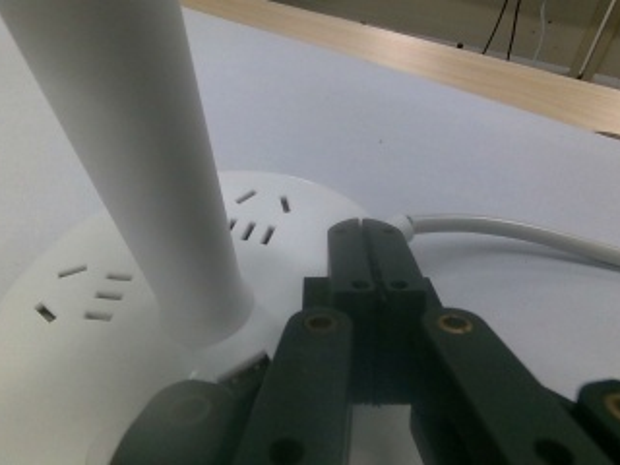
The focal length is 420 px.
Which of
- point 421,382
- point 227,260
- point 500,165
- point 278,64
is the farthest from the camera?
point 278,64

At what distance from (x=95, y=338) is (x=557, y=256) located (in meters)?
0.16

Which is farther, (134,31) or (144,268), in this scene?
(144,268)

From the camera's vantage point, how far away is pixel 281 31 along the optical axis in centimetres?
35.4

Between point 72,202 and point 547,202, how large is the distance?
206mm

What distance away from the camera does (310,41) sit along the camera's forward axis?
1.113ft

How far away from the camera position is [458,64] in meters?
0.31

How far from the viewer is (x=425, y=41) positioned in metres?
0.34

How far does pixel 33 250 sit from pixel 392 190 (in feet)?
0.48

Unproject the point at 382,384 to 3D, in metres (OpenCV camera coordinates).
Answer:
(0.014, 0.029, 0.080)

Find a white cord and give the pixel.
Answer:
(572,248)

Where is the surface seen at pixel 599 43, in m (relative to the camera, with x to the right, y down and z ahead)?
(0.758, -0.495, 1.070)

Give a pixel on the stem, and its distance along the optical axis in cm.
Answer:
[146, 165], 6.7 cm

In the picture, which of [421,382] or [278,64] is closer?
[421,382]

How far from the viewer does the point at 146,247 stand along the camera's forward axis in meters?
0.08

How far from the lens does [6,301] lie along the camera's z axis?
0.375 ft

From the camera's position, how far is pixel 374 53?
1.062ft

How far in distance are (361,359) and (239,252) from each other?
0.178 feet

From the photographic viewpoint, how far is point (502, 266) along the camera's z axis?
15.4cm
